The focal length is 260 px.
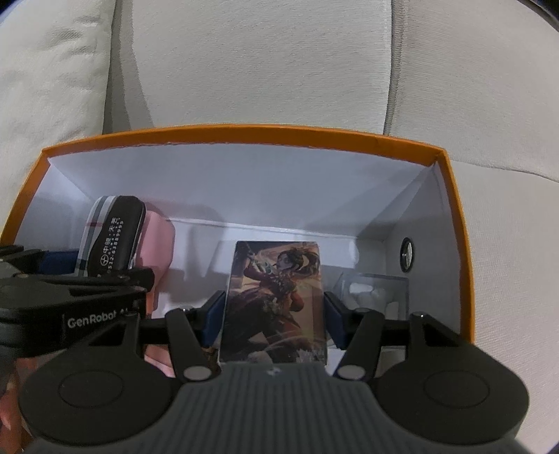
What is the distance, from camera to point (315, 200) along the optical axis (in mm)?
186

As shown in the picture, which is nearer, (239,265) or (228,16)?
(239,265)

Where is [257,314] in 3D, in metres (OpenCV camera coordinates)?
(-0.011, 0.037, 0.117)

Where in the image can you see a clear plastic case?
(374, 290)

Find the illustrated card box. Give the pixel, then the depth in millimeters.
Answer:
[276, 300], 120 millimeters

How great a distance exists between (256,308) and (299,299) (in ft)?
0.07

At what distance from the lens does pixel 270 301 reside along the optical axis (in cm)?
12.0

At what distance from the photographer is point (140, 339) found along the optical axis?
0.07m

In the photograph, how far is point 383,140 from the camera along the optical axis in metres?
0.13

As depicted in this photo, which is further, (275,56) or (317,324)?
(275,56)

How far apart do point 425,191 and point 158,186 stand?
0.20 m

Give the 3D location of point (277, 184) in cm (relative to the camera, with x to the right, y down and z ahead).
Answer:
(-0.2, -3.4, 17.5)

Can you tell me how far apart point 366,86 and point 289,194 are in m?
0.17

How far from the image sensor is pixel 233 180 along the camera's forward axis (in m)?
0.17

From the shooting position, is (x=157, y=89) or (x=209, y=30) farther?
(x=157, y=89)

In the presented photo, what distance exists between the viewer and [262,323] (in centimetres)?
11.5

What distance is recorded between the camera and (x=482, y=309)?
18.1cm

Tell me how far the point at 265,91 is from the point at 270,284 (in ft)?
0.74

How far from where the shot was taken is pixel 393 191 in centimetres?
16.5
